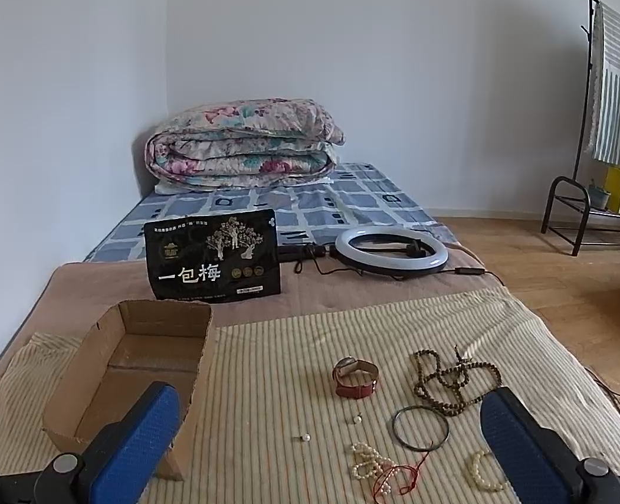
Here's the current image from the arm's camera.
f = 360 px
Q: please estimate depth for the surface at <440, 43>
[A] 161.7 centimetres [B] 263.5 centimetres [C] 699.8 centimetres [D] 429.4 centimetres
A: [A] 161.7 centimetres
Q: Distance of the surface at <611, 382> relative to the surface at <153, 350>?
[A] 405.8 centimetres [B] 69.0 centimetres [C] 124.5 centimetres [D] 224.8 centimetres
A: [C] 124.5 centimetres
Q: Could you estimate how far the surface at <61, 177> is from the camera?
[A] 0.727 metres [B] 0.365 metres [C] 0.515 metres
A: [A] 0.727 metres
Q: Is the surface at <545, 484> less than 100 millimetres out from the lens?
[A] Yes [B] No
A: [A] Yes
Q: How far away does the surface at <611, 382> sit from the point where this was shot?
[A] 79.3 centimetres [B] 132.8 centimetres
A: [A] 79.3 centimetres
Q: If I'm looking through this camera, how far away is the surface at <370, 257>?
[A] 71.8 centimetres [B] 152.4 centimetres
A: [A] 71.8 centimetres
